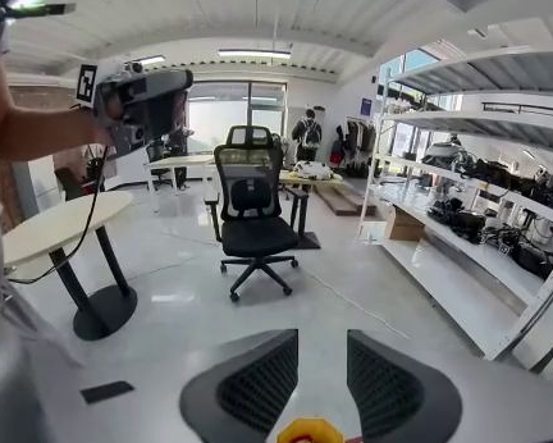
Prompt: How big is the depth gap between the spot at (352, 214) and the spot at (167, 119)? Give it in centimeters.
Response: 309.0 centimetres more distance.

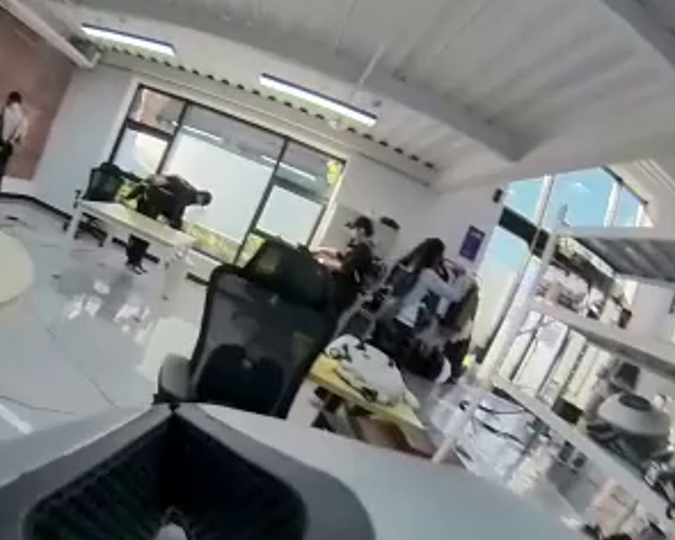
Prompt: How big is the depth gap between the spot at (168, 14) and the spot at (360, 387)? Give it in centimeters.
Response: 108.6 centimetres more distance.

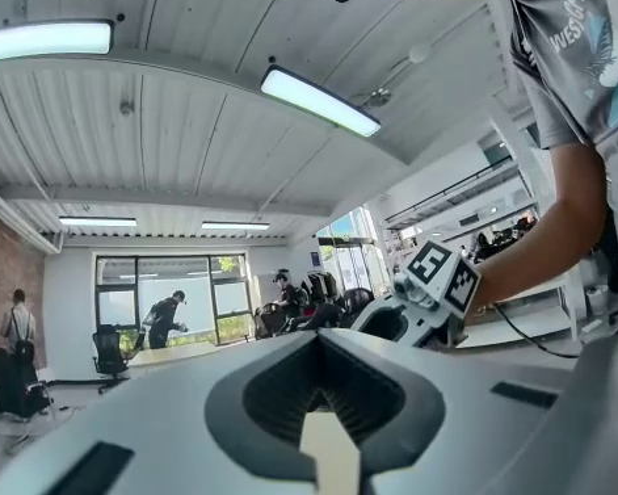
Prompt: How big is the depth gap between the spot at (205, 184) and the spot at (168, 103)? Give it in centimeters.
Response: 140.1 centimetres more distance.

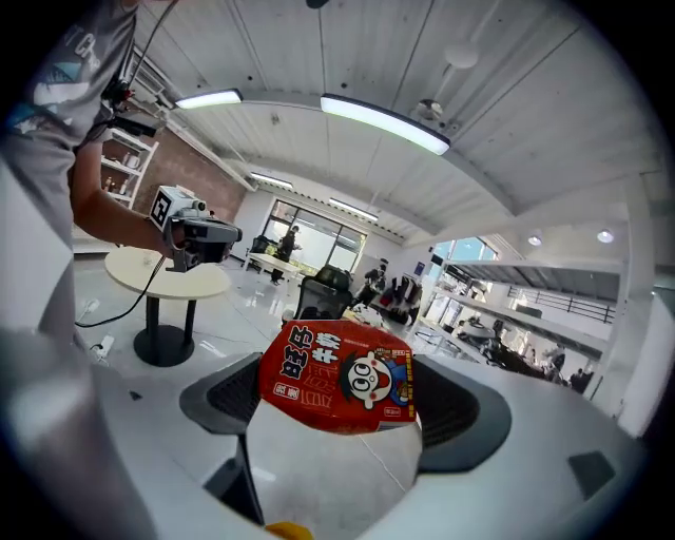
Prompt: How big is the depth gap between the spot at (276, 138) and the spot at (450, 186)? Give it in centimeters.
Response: 52.8 centimetres more distance.

